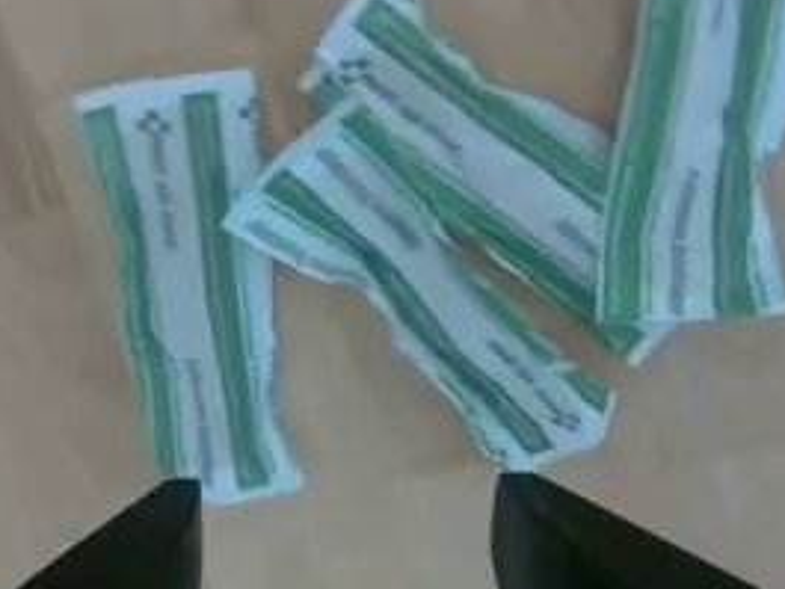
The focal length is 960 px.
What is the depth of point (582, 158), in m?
0.18
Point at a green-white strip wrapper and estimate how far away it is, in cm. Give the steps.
Pixel: (167, 131)
Edge pixels: (162, 81), (232, 502)
Apparent size = √((232 - 162)² + (502 - 81)²) = 427 px
True size ≈ 9.0 cm
Distance from the camera = focal length · true size / apparent size = 960 · 9.0 / 427 = 20.2 cm
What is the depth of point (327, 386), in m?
0.20
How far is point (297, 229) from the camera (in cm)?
18.6
